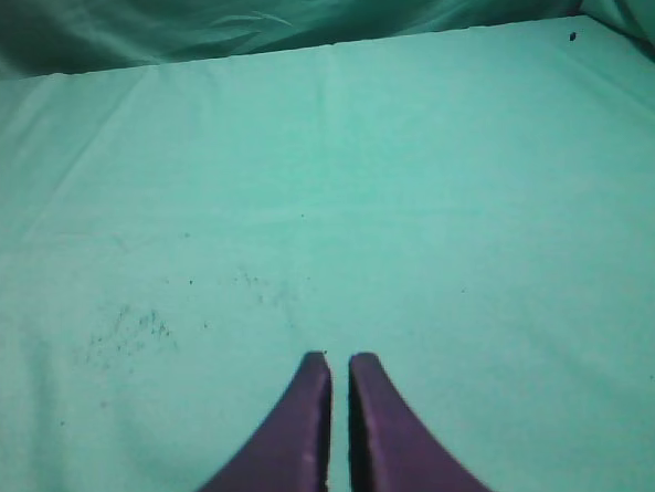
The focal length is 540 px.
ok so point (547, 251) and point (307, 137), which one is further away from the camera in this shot It would be point (307, 137).
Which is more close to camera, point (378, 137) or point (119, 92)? That would be point (378, 137).
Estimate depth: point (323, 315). Depth: 0.321 m.
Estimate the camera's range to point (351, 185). It's about 0.423 m away.
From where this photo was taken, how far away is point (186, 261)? Close to 0.380 m.
